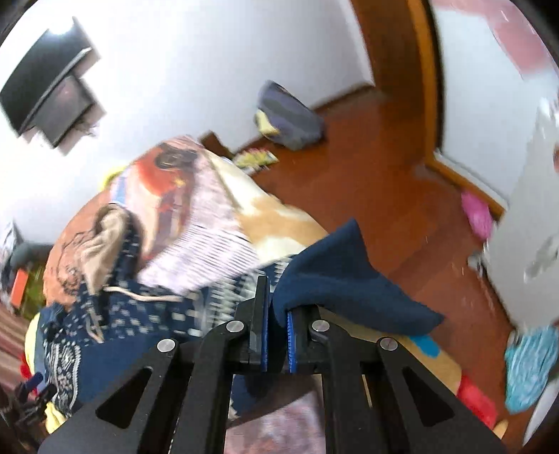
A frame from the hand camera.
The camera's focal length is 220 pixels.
how about the spot at (105, 237), is it farther than 60 cm from the camera
Answer yes or no.
Answer: no
how about the spot at (439, 161), is it farther than 30 cm from the camera
Answer yes or no.
Answer: yes
how about the spot at (150, 279), is it farther than 50 cm from the camera
Answer yes or no.
Answer: no
how about the spot at (197, 355), is it farther than 3 cm from the camera
Answer yes or no.
Answer: yes
how about the spot at (374, 86), is it farther than 95 cm from the camera
Answer yes or no.
Answer: yes
how about the spot at (206, 218), is it farther than 60 cm from the camera
Answer yes or no.
Answer: no
Find the depth of the spot at (173, 114). Measure in centimeters. No need to be exact.
Answer: 112
The spot at (173, 114) to the spot at (105, 237), how far in centimeters? No need to be exact.
Answer: 108
